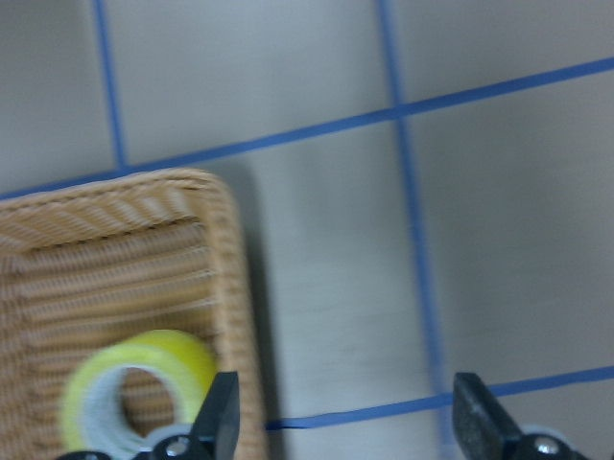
Query: For alignment with the tape at (92, 421), how much vertical motion in the tool frame does the gripper need in meters? Answer in JSON. Count down as positive.
Result: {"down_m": 0.116}
Query: Looking at the gripper, is the tape at (92, 421) off to its left or its right? Answer in JSON.
Result: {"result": "left"}
Query: In gripper-forward terms, how far away is the tape at (92, 421) from the tips in meters? Answer in JSON.
Result: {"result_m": 0.182}
